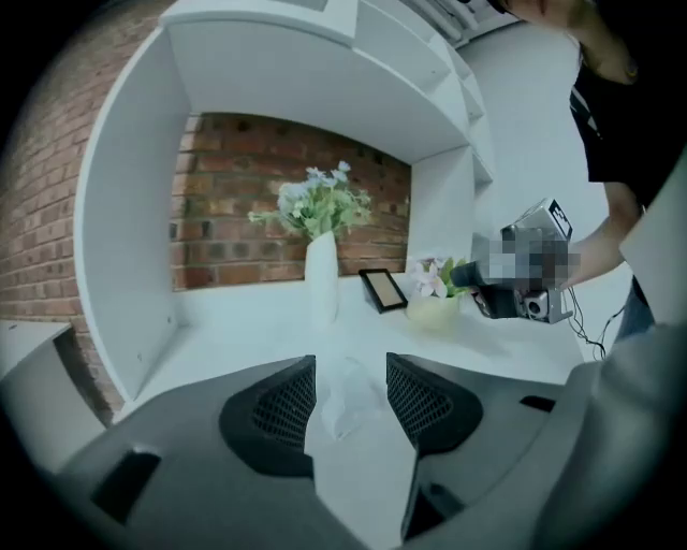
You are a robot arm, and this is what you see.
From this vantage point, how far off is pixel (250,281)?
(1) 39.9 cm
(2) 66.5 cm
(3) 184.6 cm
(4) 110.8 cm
1

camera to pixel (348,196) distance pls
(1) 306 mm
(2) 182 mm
1

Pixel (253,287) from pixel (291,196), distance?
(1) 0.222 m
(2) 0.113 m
1

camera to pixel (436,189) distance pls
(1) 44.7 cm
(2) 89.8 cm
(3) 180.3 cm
1

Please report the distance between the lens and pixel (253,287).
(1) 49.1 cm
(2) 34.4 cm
2

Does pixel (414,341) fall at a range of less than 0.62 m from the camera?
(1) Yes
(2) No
1

